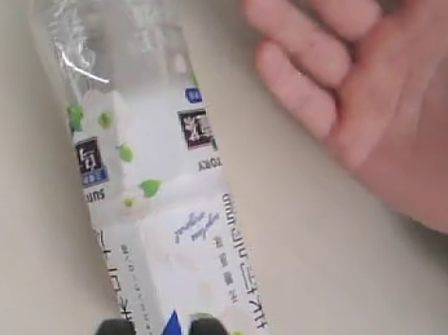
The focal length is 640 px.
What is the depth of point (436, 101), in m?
0.238
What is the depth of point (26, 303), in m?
0.319
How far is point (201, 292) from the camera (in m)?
0.250
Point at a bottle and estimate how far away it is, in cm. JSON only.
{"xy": [106, 26], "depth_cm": 25.3}
